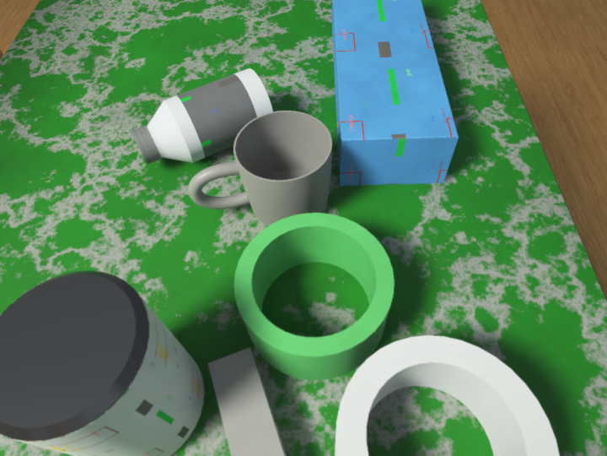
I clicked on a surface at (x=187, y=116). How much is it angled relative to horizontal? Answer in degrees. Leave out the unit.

31

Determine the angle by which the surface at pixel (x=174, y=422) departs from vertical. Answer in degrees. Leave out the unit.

0

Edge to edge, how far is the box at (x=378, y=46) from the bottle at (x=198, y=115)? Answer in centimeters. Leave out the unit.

6

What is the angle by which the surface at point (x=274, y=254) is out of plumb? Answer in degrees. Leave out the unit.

0

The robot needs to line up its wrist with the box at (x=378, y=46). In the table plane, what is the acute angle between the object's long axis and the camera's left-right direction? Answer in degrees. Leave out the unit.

89

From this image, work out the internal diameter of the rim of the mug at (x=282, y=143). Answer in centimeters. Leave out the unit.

7

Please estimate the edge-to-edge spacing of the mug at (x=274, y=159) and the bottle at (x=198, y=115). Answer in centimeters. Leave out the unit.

3

